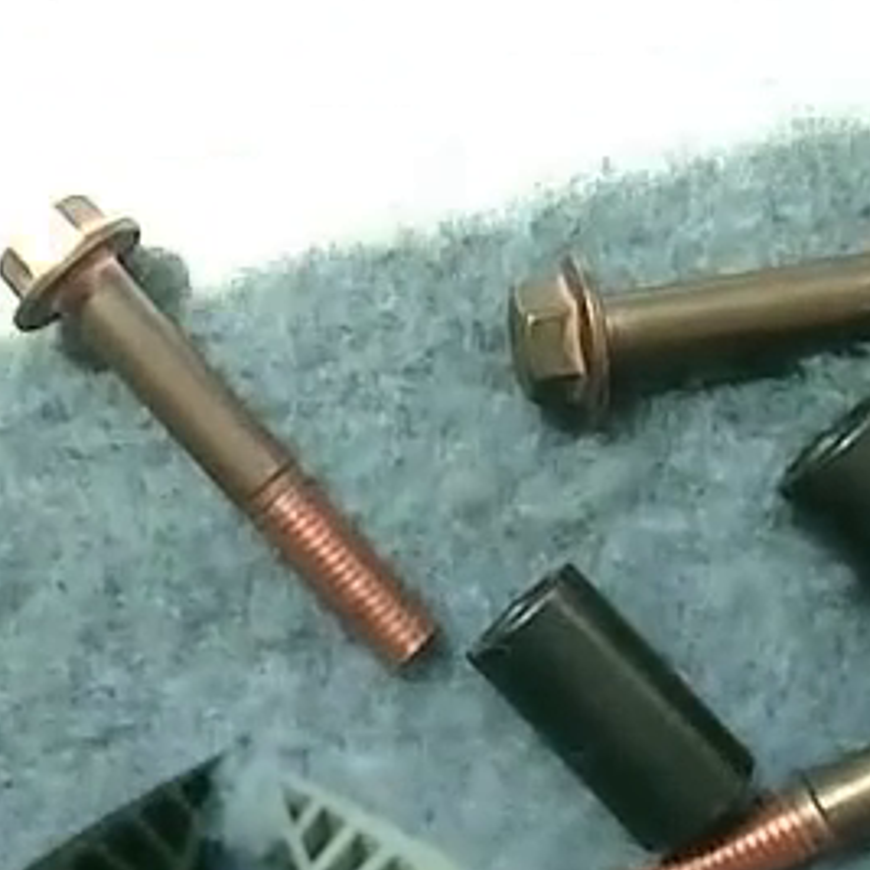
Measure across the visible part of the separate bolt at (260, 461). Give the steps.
Actual size ≈ 7.0 cm
Opposite edges: (44, 245), (436, 636)
Size in the image = √((436 - 44)² + (636 - 245)²) = 554 px
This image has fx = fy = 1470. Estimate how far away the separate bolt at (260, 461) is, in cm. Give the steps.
Depth = focal length · actual size / size in the image = 1470 · 7.0 / 554 = 18.6 cm
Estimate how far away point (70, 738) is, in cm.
20.1
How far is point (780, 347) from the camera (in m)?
0.19
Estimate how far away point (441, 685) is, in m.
0.20
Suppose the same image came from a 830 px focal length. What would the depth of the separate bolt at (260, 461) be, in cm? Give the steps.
Depth = focal length · actual size / size in the image = 830 · 7.0 / 554 = 10.5 cm
